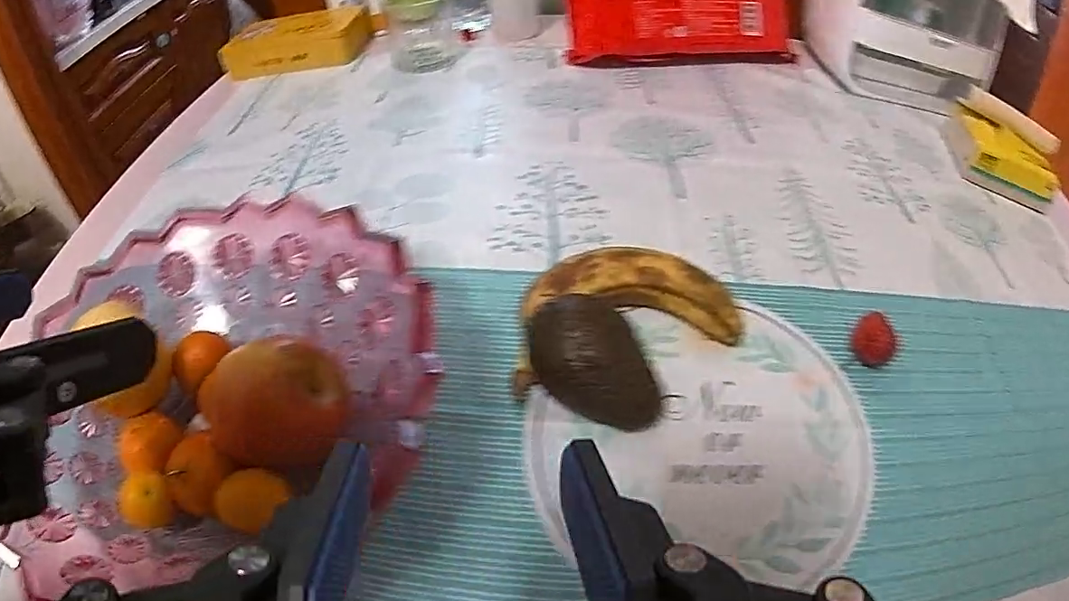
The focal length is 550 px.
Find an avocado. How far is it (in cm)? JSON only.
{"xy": [585, 354], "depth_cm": 26.1}
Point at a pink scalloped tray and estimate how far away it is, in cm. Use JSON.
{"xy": [288, 268], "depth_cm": 33.3}
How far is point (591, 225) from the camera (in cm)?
38.9
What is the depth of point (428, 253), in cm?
38.6
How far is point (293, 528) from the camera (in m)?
0.09
